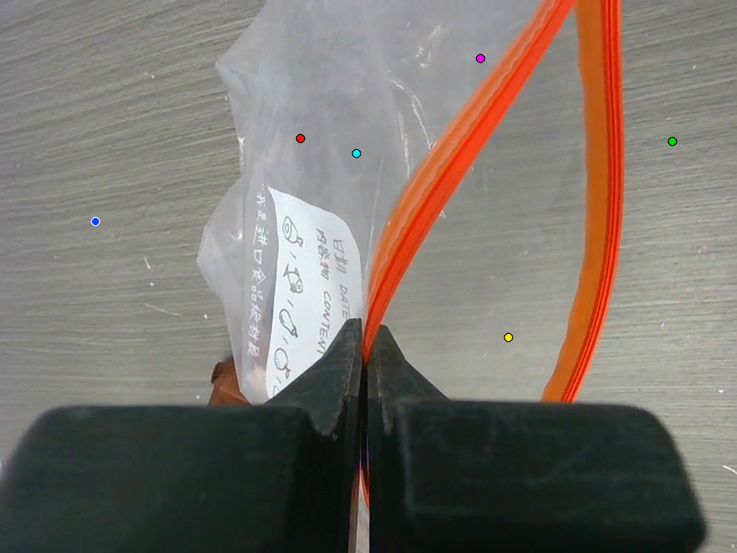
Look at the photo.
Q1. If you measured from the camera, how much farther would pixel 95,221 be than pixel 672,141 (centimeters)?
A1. 13.0 cm

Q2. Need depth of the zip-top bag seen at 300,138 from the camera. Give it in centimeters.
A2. 30.4 cm

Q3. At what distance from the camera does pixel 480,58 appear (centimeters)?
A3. 27.7 cm

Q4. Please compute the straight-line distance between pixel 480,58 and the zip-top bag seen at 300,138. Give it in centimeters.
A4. 12.5 cm

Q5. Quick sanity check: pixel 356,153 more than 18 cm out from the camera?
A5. Yes

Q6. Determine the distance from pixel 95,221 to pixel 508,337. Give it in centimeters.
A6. 34.5 cm

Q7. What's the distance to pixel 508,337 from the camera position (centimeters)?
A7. 29.8 cm

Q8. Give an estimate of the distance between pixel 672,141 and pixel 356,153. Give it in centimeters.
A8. 18.6 cm

